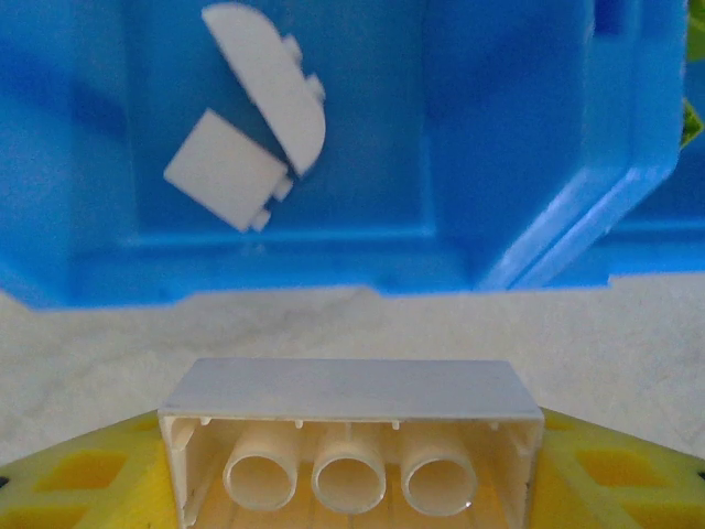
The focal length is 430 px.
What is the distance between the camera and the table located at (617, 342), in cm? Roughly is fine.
21 cm.
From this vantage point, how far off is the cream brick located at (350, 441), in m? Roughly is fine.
0.08 m.
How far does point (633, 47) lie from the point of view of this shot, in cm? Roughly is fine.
9 cm.
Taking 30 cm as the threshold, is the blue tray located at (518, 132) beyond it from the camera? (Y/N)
N.
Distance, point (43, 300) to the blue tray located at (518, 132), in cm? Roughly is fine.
14 cm.
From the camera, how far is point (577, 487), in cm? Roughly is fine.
6 cm.
